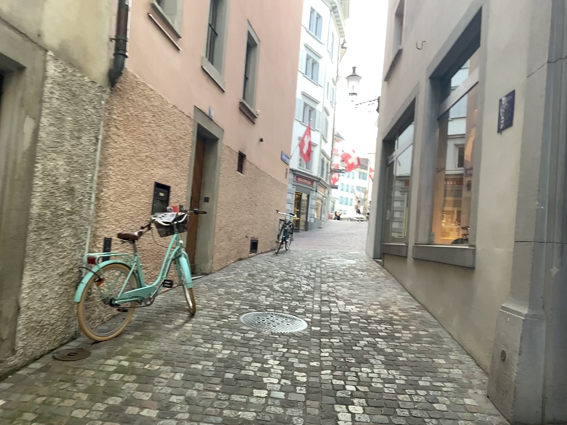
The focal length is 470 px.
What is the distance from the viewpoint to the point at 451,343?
14.1ft

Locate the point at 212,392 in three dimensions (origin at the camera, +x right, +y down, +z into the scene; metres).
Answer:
(-0.43, 1.16, 3.05)

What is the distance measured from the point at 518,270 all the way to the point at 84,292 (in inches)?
132

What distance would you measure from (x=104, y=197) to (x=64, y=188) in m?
0.63

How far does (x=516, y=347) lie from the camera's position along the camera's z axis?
2.94 meters

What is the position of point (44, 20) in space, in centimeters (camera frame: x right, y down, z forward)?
(-159, -130, 319)

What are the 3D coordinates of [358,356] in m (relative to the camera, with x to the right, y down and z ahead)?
(0.66, 1.18, 3.89)

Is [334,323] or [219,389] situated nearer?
[219,389]

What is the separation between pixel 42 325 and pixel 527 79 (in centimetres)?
390

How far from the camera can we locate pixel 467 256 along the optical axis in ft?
14.4

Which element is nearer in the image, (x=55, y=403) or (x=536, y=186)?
(x=55, y=403)

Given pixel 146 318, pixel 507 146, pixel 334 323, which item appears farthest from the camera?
pixel 334 323

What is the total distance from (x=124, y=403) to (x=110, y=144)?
91.8 inches

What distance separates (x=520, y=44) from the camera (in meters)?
3.52

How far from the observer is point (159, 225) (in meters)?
4.73

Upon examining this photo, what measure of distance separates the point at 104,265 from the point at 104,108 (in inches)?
53.2

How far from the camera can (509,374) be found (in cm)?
297

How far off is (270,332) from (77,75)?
2750mm

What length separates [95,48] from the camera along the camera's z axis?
3.88 m

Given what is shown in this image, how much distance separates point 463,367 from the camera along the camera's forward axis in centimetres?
371

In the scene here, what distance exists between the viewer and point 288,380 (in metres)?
3.32

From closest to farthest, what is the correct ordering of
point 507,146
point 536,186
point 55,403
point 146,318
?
point 55,403, point 536,186, point 507,146, point 146,318
